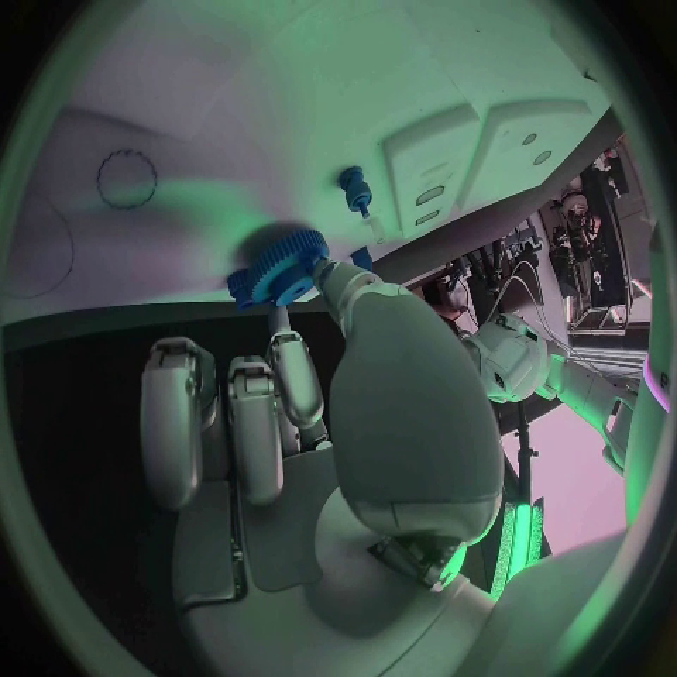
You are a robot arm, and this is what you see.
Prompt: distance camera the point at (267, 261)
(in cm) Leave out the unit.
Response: 11.0

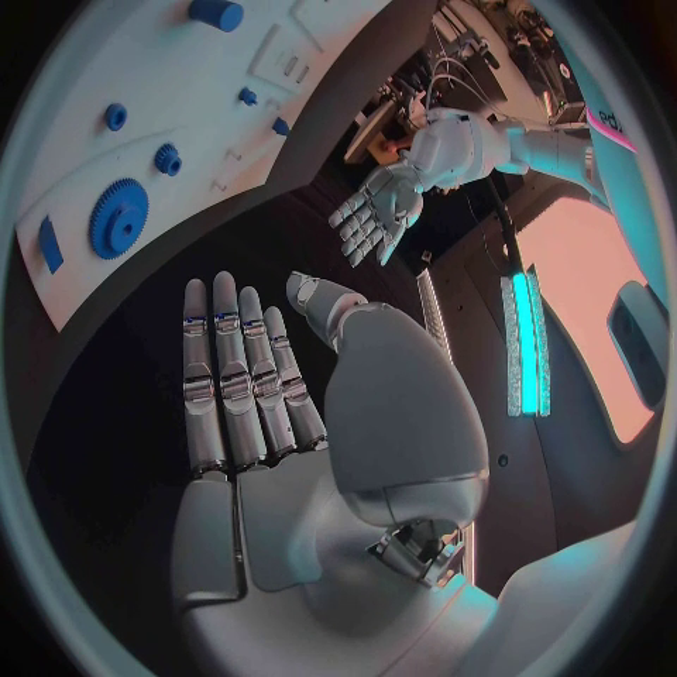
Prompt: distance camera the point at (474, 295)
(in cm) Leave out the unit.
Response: 163.2

